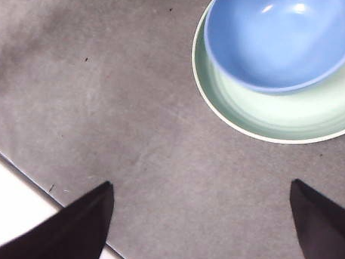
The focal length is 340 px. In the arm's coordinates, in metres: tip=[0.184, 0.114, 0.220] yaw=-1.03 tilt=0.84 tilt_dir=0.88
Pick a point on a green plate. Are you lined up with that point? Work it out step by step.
Green plate: pixel (332, 111)
Where the gripper would land, going straight down: (280, 231)
Offset right in the picture ≈ 0.055 m
Offset up in the picture ≈ 0.102 m
Picture right, in the arm's axes = (cos(yaw), sin(yaw)) = (cos(-1.03), sin(-1.03)) = (0.515, -0.857)
Picture up, in the arm's axes = (-sin(yaw), cos(yaw)) = (0.857, 0.515)
Move = offset right × picture right + offset up × picture up = 0.055 × (0.515, -0.857) + 0.102 × (0.857, 0.515) = (0.116, 0.005) m
Goal = tip + move = (0.184, 0.114) + (0.116, 0.005) = (0.300, 0.119) m
Length of the move = √(0.116² + 0.005²) = 0.116 m
Lined up (within 0.02 m)? 0.116 ≥ 0.02, so no
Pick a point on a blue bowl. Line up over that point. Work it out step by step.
Blue bowl: pixel (285, 20)
Where the gripper would land, going straight down: (280, 231)
Offset right in the picture ≈ 0.024 m
Offset up in the picture ≈ 0.209 m
Picture right, in the arm's axes = (cos(yaw), sin(yaw)) = (cos(-1.03), sin(-1.03)) = (0.515, -0.857)
Picture up, in the arm's axes = (-sin(yaw), cos(yaw)) = (0.857, 0.515)
Move = offset right × picture right + offset up × picture up = 0.024 × (0.515, -0.857) + 0.209 × (0.857, 0.515) = (0.191, 0.087) m
Goal = tip + move = (0.184, 0.114) + (0.191, 0.087) = (0.375, 0.201) m
Length of the move = √(0.191² + 0.087²) = 0.210 m
Lined up already (within 0.02 m)? 0.210 ≥ 0.02, so no
